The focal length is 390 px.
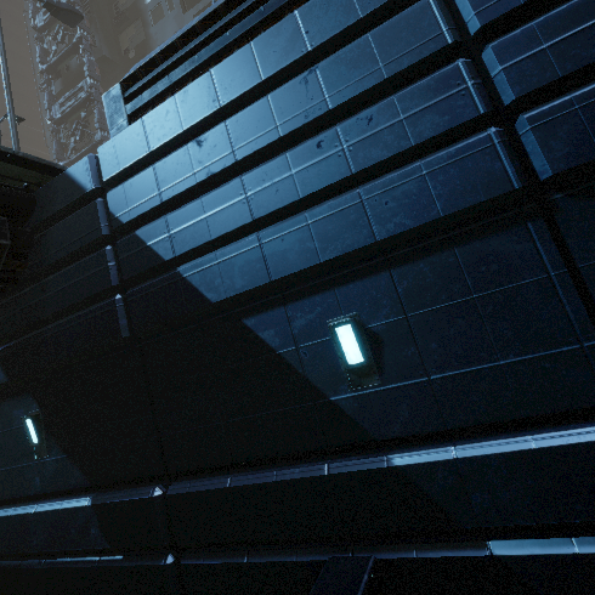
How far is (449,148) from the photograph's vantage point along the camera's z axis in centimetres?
448

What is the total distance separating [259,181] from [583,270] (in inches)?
152

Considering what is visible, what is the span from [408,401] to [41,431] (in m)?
6.98

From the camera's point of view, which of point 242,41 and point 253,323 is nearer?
point 253,323

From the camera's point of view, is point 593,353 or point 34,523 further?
point 34,523

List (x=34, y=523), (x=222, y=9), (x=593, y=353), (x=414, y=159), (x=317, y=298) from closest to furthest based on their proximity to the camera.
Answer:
(x=593, y=353)
(x=414, y=159)
(x=317, y=298)
(x=222, y=9)
(x=34, y=523)

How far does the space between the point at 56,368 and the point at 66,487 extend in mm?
2180

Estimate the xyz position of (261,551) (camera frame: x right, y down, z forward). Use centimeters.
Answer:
(-51, 336, 546)

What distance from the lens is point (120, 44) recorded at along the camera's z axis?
85.1 feet

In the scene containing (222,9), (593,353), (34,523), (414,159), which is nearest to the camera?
(593,353)

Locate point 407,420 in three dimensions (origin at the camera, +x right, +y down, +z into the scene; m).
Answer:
(1.27, 1.43, 4.87)

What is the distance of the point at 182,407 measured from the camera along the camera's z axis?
6.14m

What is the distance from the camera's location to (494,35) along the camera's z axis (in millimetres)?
4428

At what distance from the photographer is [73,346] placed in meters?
6.85

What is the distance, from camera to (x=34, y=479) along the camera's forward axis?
7530 millimetres

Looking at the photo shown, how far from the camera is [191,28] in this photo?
6.42 m

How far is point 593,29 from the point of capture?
3.95 metres

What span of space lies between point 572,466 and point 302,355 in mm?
2953

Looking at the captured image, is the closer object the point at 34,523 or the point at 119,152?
the point at 119,152

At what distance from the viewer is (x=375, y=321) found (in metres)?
5.00

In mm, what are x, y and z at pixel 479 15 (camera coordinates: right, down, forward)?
(2025, -3184, 4318)

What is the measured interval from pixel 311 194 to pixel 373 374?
2.43 m

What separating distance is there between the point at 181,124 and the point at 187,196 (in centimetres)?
118
